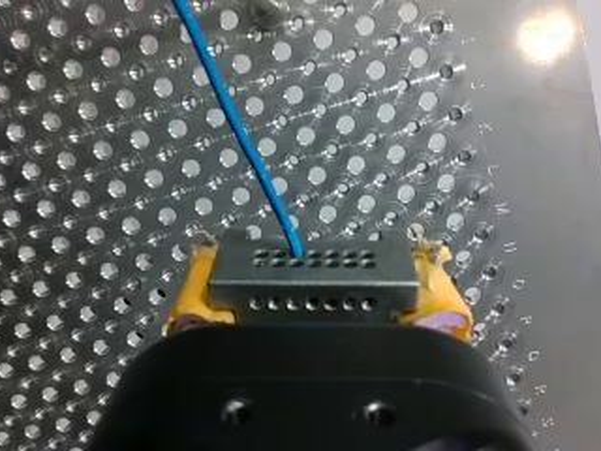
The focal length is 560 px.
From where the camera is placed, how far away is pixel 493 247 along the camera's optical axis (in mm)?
306

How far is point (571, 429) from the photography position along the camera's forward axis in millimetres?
326

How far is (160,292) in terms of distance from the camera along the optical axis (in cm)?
30.9

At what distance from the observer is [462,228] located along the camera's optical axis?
305 mm

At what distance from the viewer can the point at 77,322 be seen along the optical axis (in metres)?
0.313

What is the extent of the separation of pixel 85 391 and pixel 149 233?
10.0cm

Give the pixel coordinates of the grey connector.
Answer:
(310, 273)

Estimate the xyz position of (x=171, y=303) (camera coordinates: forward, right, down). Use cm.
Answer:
(30.9, -7.0, 4.3)

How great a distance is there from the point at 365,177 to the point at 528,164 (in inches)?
3.36

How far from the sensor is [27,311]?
315 millimetres

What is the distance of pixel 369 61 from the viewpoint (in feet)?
0.936

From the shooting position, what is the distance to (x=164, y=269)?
0.306 metres

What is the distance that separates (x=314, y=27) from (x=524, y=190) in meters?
0.138

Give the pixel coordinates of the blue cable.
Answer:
(239, 123)

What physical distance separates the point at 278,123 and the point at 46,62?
0.385 ft

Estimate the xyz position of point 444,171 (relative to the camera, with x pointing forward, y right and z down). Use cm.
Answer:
(30.0, 7.6, -2.8)
